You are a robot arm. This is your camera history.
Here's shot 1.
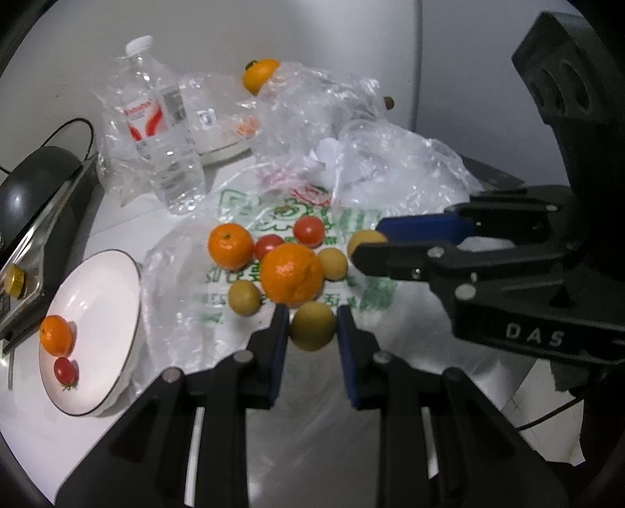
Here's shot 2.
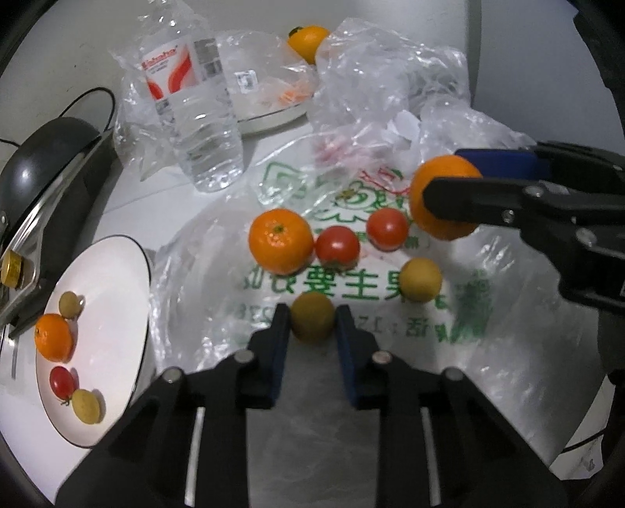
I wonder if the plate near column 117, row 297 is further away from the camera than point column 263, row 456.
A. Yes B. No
A
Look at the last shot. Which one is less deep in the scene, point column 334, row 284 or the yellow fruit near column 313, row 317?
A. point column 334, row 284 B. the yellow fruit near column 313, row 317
B
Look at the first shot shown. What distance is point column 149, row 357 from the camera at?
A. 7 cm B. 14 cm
B
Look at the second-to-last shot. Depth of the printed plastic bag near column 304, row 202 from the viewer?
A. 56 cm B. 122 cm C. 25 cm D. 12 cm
C
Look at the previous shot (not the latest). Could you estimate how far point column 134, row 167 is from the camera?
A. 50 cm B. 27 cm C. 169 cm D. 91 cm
B
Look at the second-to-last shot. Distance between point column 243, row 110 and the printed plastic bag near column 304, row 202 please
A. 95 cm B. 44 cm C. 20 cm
C
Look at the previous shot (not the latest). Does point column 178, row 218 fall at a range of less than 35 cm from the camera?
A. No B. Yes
B
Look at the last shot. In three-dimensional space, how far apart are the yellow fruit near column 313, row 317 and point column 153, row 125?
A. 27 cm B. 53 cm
A
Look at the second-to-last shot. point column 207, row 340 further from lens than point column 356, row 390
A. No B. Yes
B
